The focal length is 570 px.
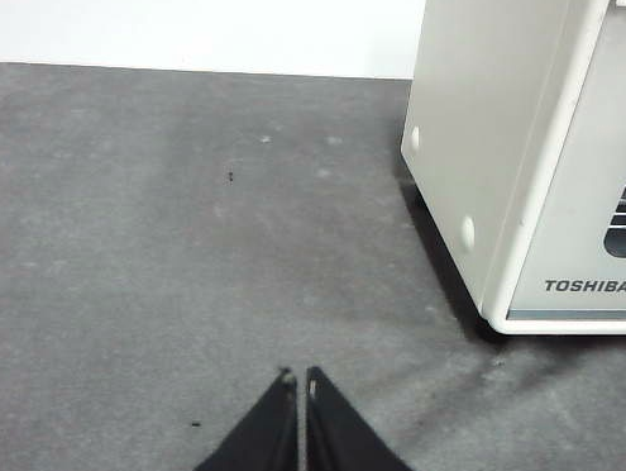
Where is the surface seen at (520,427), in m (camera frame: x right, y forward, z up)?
(0.094, 0.263, -0.087)

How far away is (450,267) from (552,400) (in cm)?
11.0

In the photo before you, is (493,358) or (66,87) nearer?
(493,358)

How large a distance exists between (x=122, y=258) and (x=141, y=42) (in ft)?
1.248

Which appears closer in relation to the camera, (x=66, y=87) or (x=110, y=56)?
(x=66, y=87)

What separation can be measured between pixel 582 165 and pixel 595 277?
63mm

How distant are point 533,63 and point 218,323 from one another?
0.195 meters

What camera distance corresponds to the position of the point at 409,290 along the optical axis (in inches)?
13.52

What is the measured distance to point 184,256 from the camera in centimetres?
35.6

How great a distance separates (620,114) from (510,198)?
0.172 feet

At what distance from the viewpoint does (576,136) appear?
0.224m

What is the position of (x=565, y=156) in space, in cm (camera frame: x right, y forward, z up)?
(9.9, 22.9, 3.1)

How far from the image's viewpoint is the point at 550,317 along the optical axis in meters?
0.278

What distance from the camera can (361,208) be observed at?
0.424m

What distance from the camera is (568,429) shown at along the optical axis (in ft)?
0.864

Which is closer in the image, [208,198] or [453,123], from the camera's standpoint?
[453,123]

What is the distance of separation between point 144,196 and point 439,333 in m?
0.232

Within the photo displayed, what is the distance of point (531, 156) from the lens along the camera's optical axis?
23.5cm

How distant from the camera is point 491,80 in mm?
271

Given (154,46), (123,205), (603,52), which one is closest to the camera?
(603,52)

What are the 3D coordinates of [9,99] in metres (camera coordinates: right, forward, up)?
(-0.295, 0.560, 0.132)

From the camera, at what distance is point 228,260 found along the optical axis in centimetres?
35.7

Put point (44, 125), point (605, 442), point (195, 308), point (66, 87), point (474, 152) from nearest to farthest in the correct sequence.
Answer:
point (605, 442), point (474, 152), point (195, 308), point (44, 125), point (66, 87)
